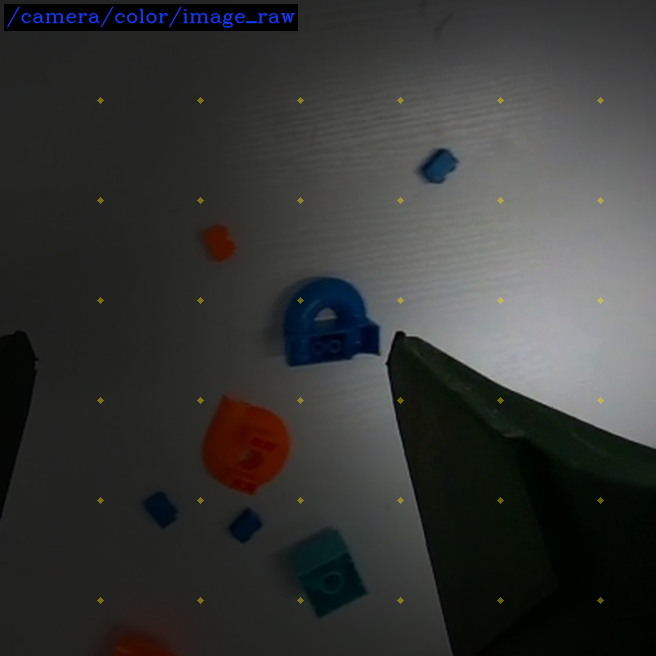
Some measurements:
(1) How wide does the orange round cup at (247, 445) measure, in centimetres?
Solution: About 4.7 cm
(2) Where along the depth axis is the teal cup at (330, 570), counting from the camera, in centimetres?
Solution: About 34.3 cm
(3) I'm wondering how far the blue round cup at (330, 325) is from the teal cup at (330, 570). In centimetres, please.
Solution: About 13.3 cm
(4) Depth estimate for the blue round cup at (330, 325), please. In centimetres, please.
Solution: About 32.5 cm
